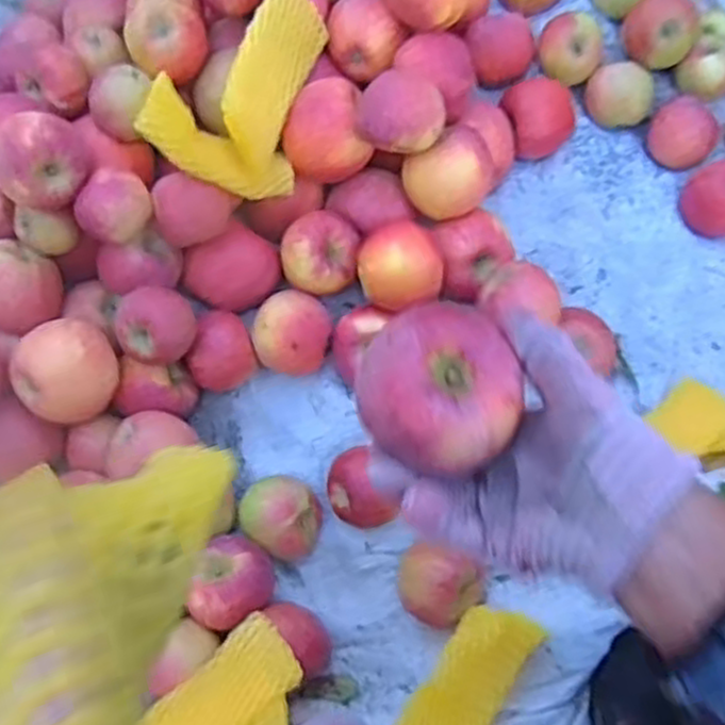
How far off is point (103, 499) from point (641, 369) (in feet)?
2.02

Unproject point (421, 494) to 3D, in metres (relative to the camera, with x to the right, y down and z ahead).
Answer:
(0.026, 0.059, 0.370)

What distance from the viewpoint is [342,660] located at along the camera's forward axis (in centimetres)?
70.0

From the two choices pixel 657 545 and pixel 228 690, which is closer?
pixel 657 545

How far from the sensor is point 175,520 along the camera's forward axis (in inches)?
9.26

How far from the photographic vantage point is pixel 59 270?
717 millimetres

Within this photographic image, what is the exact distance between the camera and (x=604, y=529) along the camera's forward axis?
33.9cm

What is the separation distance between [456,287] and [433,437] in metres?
0.40

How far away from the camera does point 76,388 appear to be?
2.173 ft

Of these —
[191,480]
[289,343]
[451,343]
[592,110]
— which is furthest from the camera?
[592,110]

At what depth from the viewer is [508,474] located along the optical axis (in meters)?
0.39

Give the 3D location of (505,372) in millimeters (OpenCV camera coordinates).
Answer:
(63, 4, 366)

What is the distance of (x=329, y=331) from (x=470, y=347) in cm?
36.6

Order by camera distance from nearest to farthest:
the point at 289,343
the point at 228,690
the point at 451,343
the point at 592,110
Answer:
the point at 451,343
the point at 228,690
the point at 289,343
the point at 592,110

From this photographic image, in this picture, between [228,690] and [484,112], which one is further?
[484,112]

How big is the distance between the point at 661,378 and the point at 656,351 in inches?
0.98

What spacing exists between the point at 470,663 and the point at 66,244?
0.47 m

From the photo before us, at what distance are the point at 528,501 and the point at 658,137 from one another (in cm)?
55.9

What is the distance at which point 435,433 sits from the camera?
35.3 cm

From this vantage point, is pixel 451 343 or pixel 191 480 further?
pixel 451 343

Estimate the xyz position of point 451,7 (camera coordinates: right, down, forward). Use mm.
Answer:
(73, -290, 684)

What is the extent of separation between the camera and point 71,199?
65.4 centimetres

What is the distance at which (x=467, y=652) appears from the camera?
64.2cm
